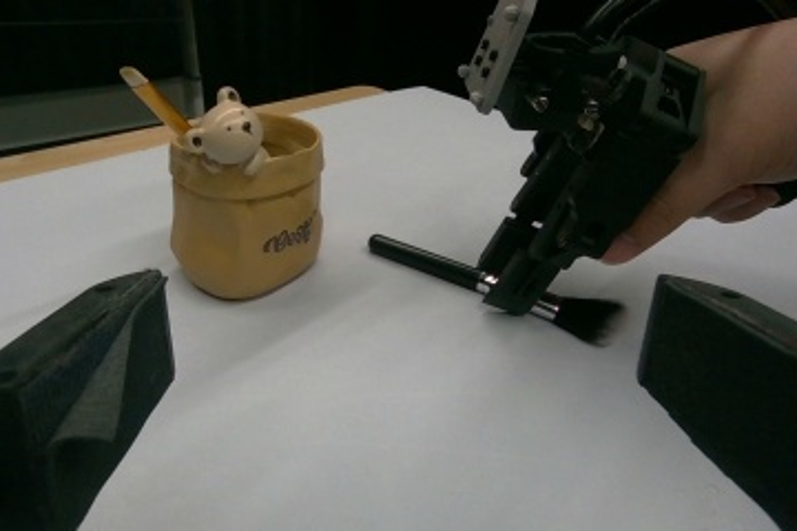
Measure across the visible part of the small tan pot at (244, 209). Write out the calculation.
Physical span: about 7.8 cm
Edges: (174, 187), (323, 143)
Apparent span = sqrt((323 - 174)^2 + (187 - 143)^2) = 155 px
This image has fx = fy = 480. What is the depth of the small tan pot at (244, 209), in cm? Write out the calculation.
Distance = focal length * physical span / apparent span = 480 * 7.8 / 155 = 24.2 cm
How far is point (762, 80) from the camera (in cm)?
19.4
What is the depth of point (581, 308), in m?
0.278
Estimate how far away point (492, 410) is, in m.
0.214
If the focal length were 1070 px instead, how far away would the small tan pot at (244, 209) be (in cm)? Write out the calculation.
Distance = focal length * physical span / apparent span = 1070 * 7.8 / 155 = 53.8 cm
